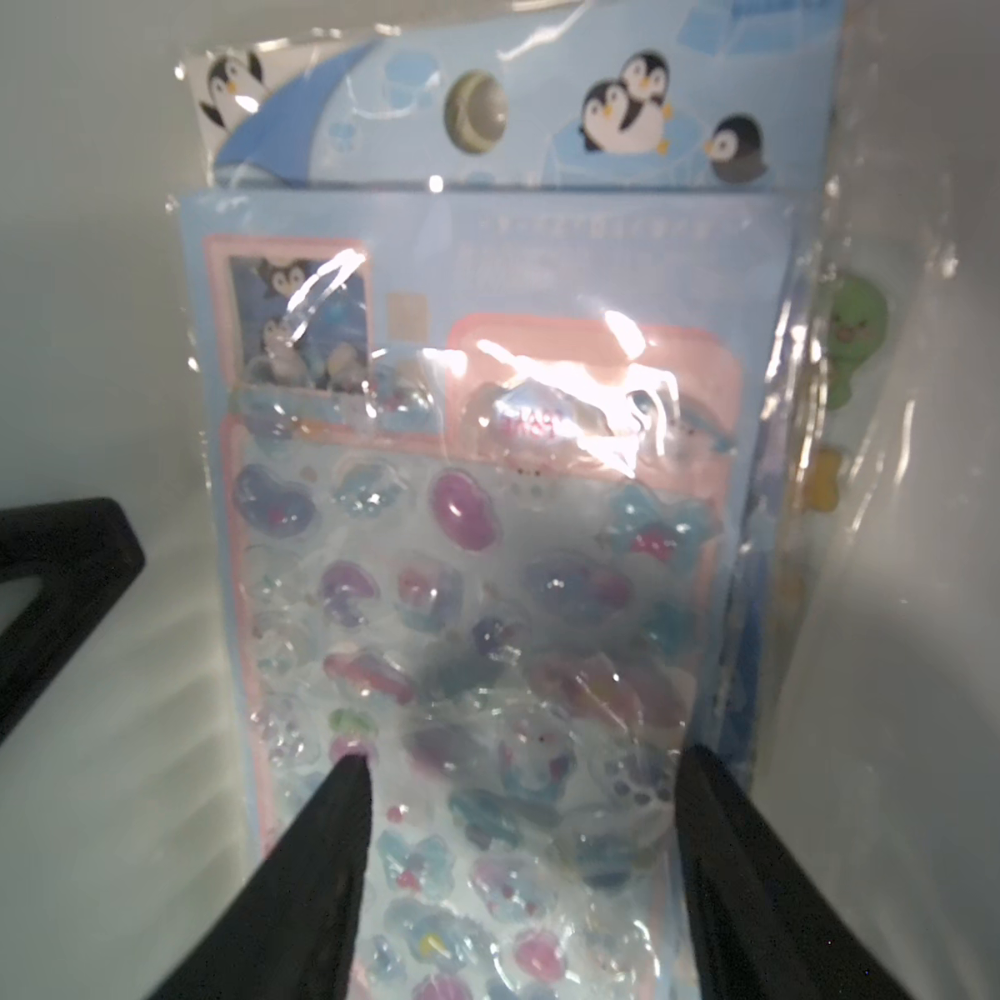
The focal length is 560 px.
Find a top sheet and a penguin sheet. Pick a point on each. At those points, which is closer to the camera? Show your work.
Top sheet: at (486, 564), depth ~ 10.0 cm
Penguin sheet: at (569, 93), depth ~ 7.3 cm
Depths: 7.3 < 10.0
Closer: penguin sheet
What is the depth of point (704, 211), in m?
0.072
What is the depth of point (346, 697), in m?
0.118
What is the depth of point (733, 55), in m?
0.066
